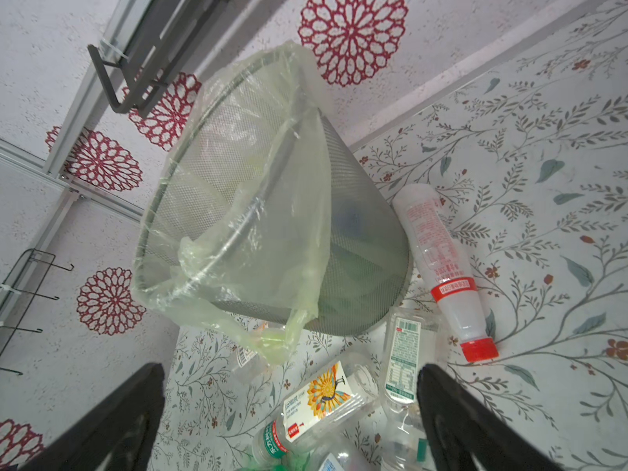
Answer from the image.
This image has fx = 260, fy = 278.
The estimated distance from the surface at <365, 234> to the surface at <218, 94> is 249 mm.
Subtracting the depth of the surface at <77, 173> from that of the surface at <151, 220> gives -324 mm.
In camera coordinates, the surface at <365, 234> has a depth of 287 mm.
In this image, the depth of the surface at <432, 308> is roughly 350 mm.
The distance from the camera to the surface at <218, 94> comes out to 328 mm.
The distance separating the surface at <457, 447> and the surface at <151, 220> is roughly 356 mm.
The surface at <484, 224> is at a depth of 351 mm.
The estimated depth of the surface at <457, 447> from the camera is 84 mm.
